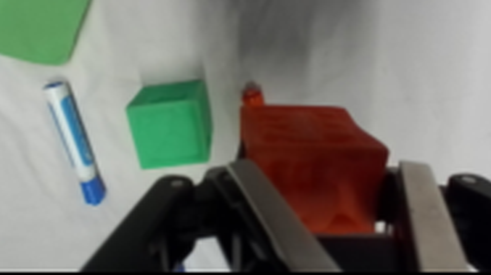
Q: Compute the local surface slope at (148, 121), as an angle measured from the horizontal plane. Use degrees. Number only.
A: 3
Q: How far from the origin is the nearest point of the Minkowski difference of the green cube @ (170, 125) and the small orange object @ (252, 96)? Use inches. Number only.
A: 1
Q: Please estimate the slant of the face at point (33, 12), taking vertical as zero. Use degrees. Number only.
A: 50
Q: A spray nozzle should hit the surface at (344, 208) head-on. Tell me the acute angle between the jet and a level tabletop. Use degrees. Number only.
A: 81
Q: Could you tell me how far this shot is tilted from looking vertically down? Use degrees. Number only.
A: 25
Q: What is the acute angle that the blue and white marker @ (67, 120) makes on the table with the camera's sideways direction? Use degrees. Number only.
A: 81
